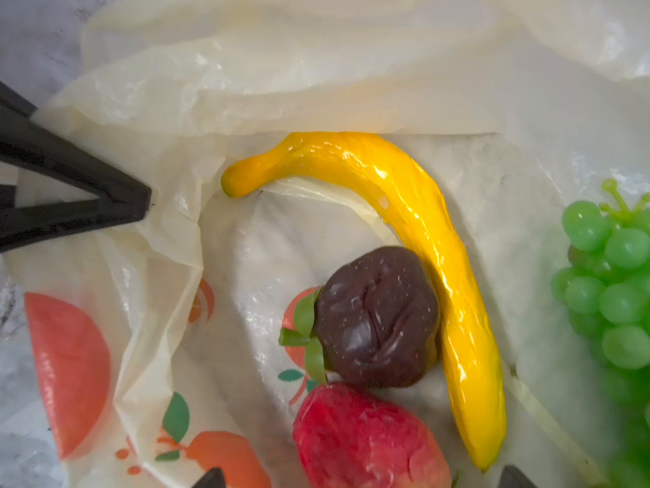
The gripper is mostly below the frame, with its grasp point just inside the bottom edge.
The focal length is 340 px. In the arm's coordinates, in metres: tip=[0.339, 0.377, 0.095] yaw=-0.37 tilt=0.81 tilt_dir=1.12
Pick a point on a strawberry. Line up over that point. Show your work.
Strawberry: at (367, 462)
Spot straight below the gripper: (359, 473)
Offset right in the picture ≈ 0.003 m
Offset up in the picture ≈ 0.003 m
Picture right, in the arm's axes = (cos(yaw), sin(yaw)) = (cos(-0.37), sin(-0.37)) = (0.932, -0.362)
Picture up, in the arm's axes = (-sin(yaw), cos(yaw)) = (0.362, 0.932)
Move = offset right × picture right + offset up × picture up = 0.003 × (0.932, -0.362) + 0.003 × (0.362, 0.932) = (0.004, 0.002) m
New position = tip + move = (0.339, 0.377) + (0.004, 0.002) = (0.343, 0.379) m
Length of the move = √(0.004² + 0.002²) = 0.004 m
Already lined up (within 0.02 m)? 0.004 < 0.02, so yes
